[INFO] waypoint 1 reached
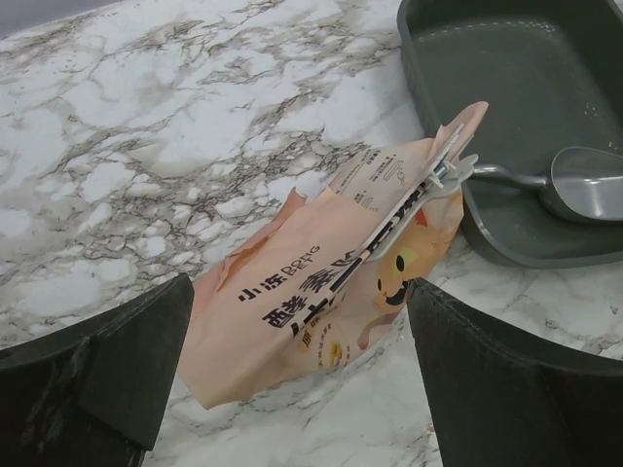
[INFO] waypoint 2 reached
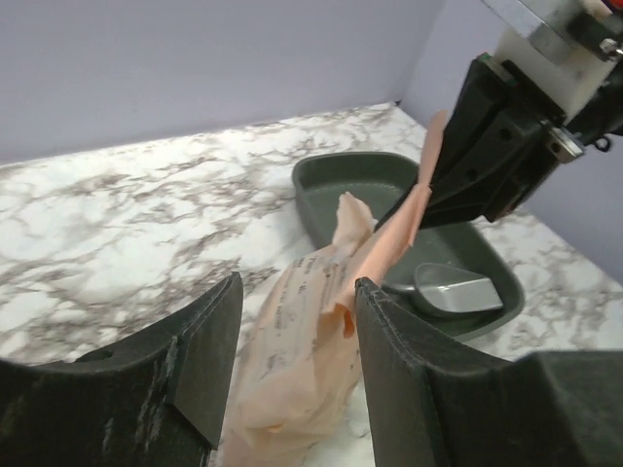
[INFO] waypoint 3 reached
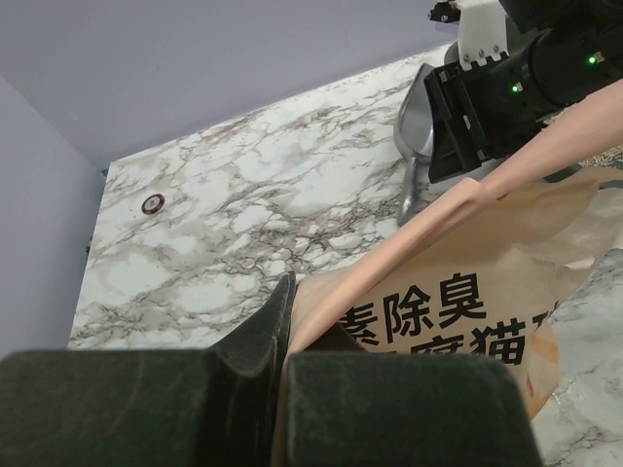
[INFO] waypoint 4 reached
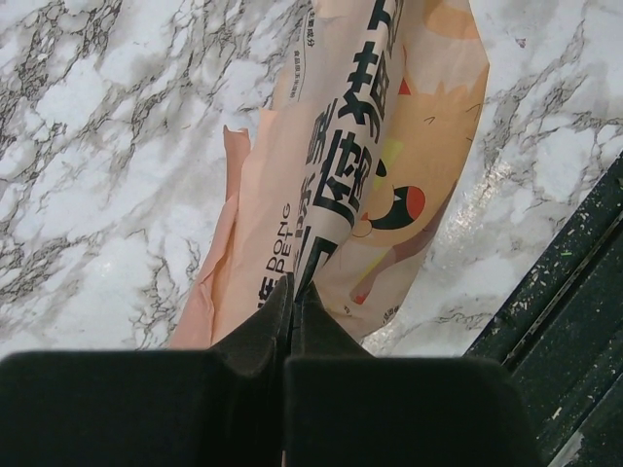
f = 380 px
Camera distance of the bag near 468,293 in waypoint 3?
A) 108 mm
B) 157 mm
B
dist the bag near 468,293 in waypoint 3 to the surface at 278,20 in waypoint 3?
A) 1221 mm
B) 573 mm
B
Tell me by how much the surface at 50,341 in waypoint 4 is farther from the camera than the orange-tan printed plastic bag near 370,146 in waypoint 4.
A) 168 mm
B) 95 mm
A
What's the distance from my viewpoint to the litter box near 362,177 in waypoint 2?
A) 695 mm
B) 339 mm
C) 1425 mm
A
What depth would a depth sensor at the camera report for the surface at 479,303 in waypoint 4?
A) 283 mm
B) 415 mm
A
